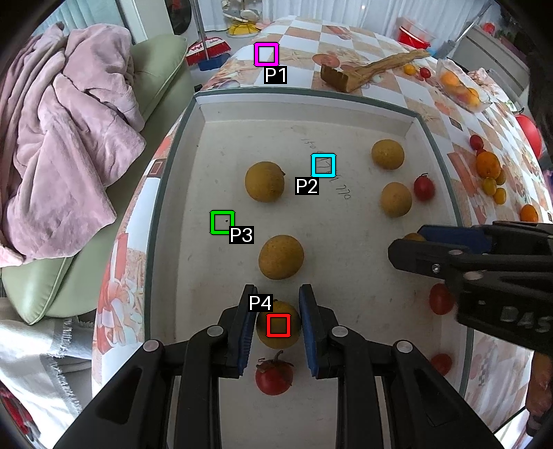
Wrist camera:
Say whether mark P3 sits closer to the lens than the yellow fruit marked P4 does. No
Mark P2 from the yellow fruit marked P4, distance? About 12.0 cm
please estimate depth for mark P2 About 15.8 cm
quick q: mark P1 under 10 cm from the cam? No
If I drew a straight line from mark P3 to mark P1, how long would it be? About 26.3 cm
